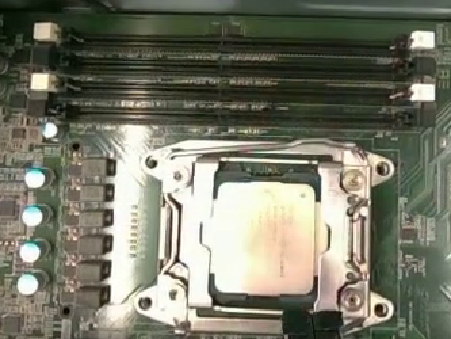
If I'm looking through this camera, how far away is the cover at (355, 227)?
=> 8 in.
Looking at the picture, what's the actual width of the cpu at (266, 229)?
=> Around 2 in, I'd say.
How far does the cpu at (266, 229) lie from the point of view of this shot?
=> Roughly 8 in from the viewpoint.
